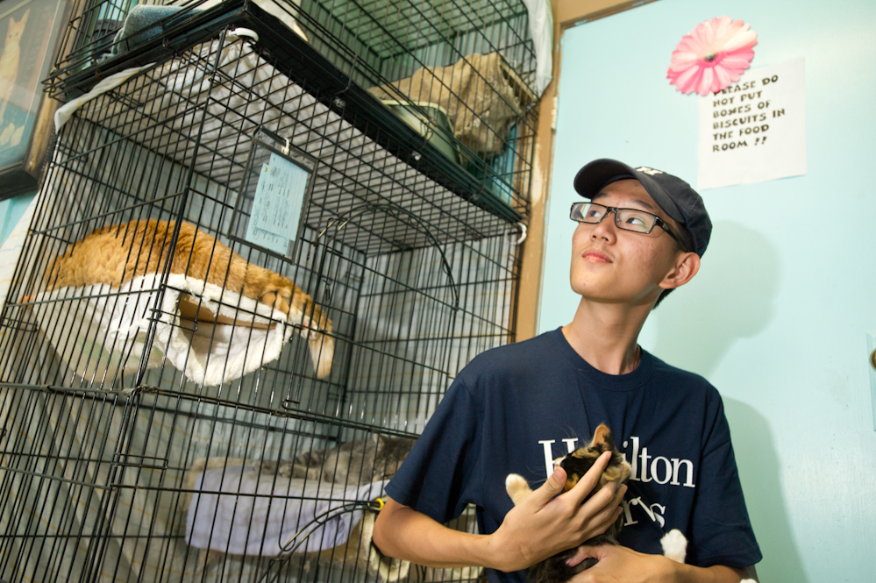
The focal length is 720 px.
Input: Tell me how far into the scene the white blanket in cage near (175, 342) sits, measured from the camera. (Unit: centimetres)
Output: About 116.1 centimetres.
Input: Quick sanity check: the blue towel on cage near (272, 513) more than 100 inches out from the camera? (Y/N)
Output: N.
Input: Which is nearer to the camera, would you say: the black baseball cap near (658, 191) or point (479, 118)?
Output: The black baseball cap near (658, 191).
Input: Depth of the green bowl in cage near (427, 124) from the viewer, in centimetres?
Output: About 155.8 centimetres.
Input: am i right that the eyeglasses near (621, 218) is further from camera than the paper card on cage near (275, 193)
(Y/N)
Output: N.
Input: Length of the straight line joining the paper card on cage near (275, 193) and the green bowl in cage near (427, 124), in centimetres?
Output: About 45.4 centimetres.
